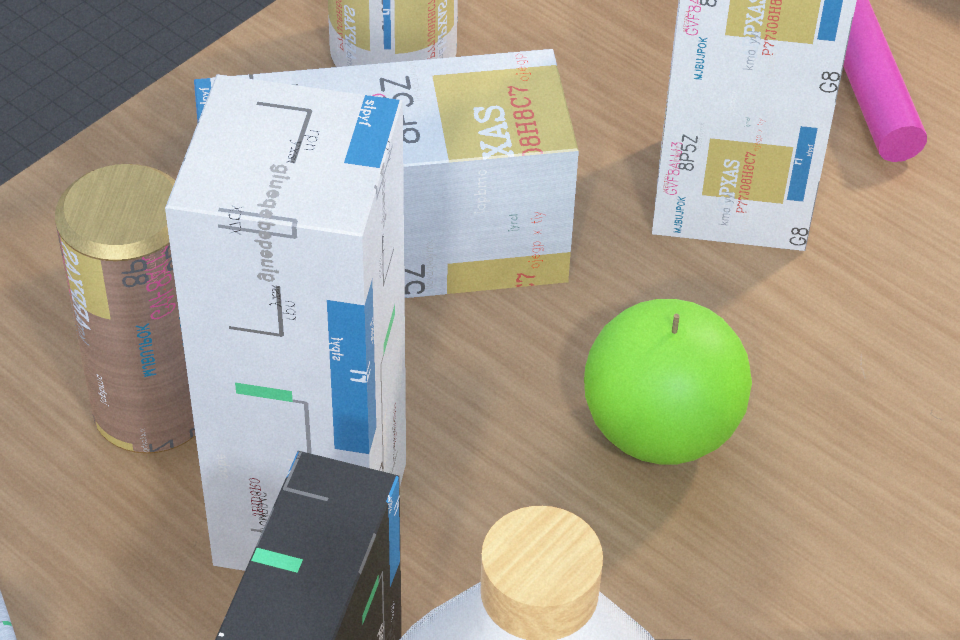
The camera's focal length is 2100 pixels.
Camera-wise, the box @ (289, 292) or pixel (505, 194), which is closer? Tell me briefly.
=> Pretty sure it's the box @ (289, 292).
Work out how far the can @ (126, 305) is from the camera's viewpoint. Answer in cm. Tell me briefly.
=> Estimated at 84.4cm.
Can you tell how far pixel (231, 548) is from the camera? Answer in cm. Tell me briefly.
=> Maybe 87.3cm.
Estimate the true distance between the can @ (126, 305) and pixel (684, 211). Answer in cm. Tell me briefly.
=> roughly 29.0cm
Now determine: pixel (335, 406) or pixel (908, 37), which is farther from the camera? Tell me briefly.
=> Pixel (908, 37) is the farther one.
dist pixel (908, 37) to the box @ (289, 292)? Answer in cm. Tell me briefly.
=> Somewhere around 49.5cm.
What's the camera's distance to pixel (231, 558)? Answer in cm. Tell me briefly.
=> Roughly 87.8cm.
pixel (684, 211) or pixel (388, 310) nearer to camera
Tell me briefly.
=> Should be pixel (388, 310).
